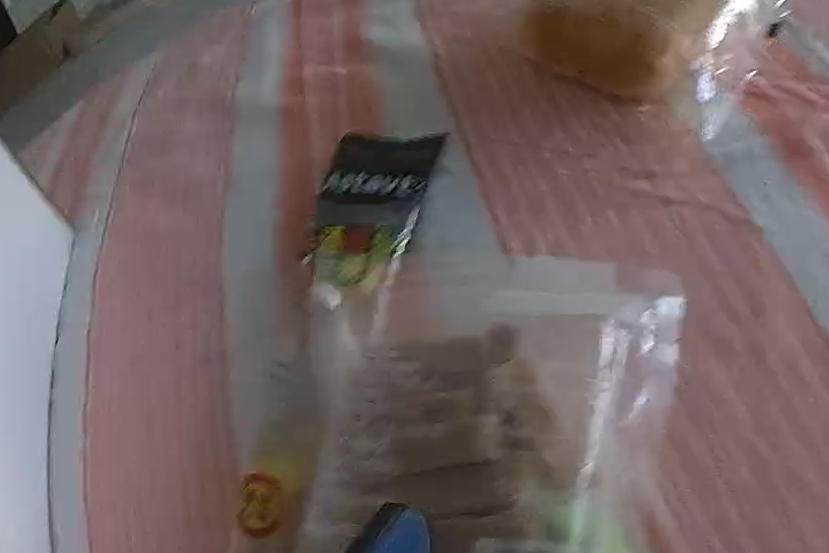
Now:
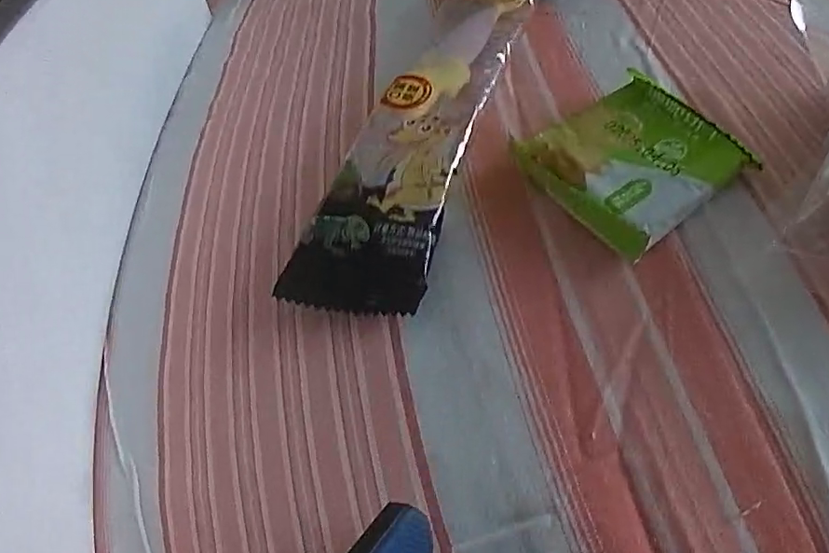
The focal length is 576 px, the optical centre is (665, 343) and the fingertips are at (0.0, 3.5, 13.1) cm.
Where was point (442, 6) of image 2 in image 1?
[290, 276]
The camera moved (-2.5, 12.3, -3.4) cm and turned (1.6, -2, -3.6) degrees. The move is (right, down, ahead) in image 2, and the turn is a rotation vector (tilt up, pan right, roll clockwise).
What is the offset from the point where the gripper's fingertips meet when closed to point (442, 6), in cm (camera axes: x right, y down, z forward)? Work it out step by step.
Same point in image 1: (290, 276)
Lens distortion: too large to triangulate
Estimated depth: about 21.6 cm
Right of the camera: about -10.2 cm
Down from the camera: about -15.4 cm
Offset = (right, down, depth) - fingertips = (-10.2, -15.4, 21.6) - (0.0, 3.5, 13.1) = (-10.2, -18.9, 8.5) cm
Between the fingers? no
